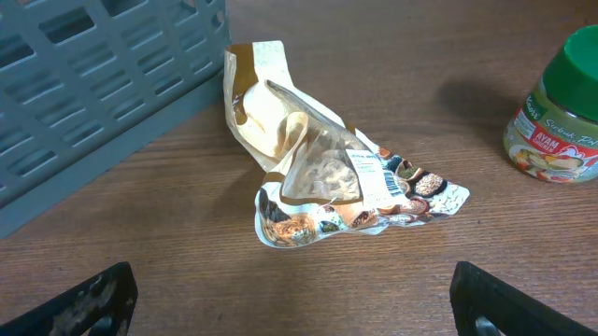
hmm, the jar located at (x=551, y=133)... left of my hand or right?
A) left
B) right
B
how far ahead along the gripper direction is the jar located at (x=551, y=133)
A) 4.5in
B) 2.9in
A
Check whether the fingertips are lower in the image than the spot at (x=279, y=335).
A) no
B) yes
A
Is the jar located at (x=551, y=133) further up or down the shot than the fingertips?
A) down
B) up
B
